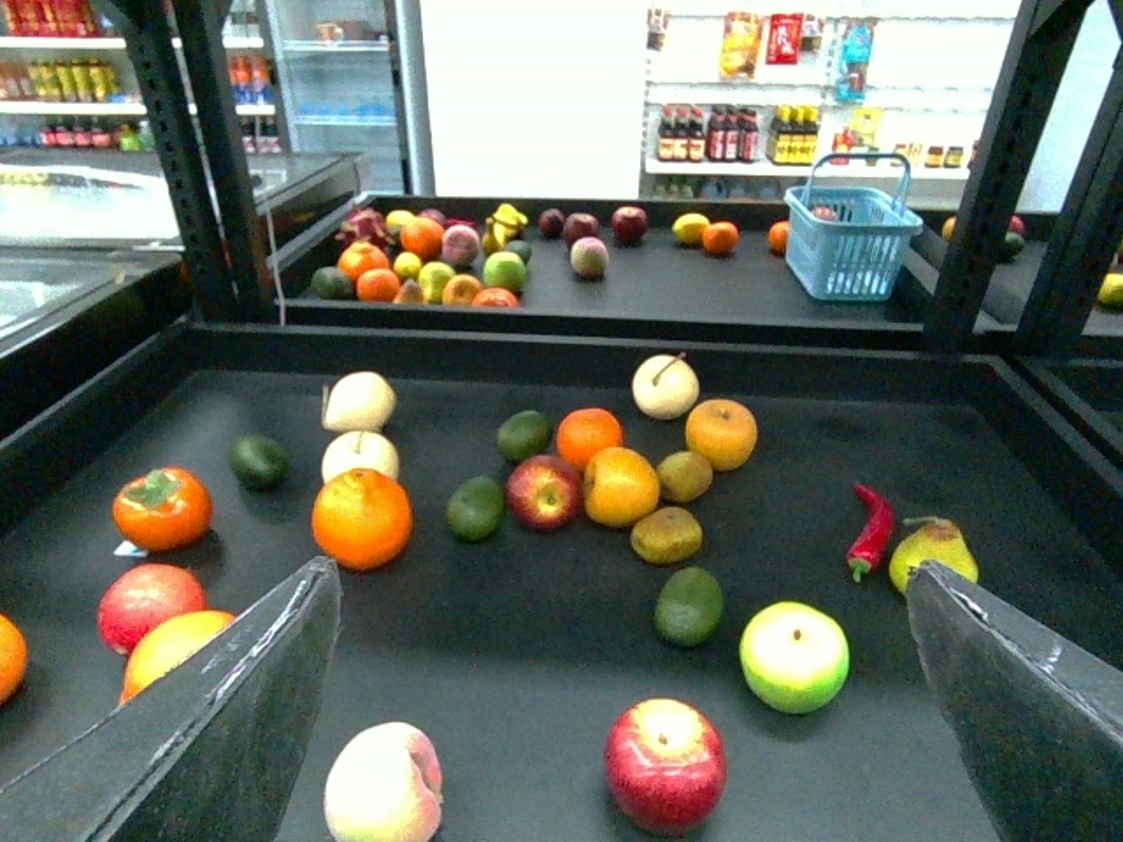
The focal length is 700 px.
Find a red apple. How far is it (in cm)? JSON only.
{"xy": [667, 763], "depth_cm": 44.9}
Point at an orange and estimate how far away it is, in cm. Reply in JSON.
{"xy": [365, 520], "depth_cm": 65.9}
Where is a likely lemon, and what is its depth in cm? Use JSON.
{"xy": [692, 228], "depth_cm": 180.5}
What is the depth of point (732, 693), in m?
0.575
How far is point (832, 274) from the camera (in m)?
1.417
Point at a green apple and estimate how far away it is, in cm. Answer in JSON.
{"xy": [793, 656], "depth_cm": 53.4}
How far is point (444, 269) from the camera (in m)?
1.393
